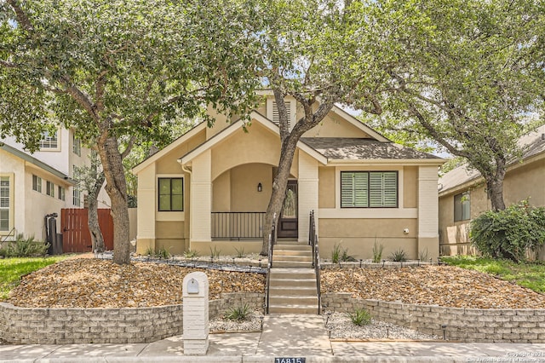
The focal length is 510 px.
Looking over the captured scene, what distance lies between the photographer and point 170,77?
11000mm

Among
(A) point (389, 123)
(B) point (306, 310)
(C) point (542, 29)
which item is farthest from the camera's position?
(A) point (389, 123)

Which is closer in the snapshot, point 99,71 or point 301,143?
point 99,71

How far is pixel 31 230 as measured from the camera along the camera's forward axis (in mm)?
19281

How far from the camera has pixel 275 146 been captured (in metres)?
16.8

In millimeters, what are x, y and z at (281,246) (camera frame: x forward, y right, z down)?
(14906, 260, 1897)

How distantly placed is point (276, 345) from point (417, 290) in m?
4.36

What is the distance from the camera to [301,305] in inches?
458

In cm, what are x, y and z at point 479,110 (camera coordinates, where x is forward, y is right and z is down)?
(1499, 605, -208)

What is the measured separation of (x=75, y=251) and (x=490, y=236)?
16998mm

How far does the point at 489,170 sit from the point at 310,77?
740cm

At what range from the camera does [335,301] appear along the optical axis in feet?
38.8

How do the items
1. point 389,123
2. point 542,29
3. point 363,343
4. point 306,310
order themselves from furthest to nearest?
1. point 389,123
2. point 542,29
3. point 306,310
4. point 363,343

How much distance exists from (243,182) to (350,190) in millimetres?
3892

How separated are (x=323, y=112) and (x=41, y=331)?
9588 mm

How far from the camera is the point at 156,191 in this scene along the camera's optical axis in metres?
17.6

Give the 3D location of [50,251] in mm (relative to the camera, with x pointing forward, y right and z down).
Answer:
(21188, -9183, 2908)

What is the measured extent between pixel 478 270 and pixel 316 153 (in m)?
5.76

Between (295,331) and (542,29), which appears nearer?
(295,331)

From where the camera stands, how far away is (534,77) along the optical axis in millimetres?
16125

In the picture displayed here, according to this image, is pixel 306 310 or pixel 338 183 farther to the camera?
pixel 338 183

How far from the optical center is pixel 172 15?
413 inches

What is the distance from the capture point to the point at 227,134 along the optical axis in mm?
16172
